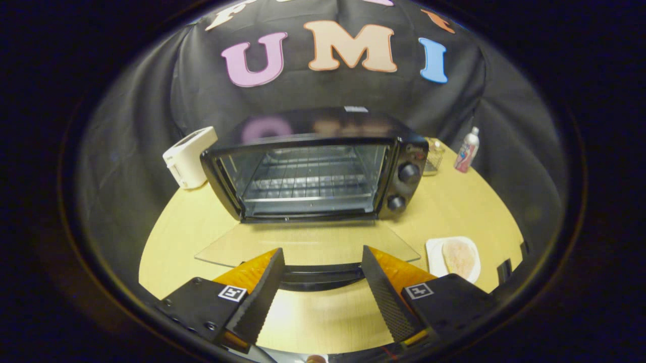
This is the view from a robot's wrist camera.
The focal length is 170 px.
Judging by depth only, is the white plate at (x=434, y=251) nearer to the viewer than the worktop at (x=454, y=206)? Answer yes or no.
yes
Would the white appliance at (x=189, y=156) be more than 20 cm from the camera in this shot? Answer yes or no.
yes
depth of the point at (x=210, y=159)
19.4 cm
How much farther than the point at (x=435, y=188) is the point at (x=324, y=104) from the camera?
19.1 cm
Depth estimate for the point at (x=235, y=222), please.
31.6 cm
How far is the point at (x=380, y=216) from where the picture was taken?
29.8 cm
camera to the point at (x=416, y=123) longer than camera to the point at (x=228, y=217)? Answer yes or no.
yes
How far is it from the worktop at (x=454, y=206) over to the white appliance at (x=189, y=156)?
74.5 cm
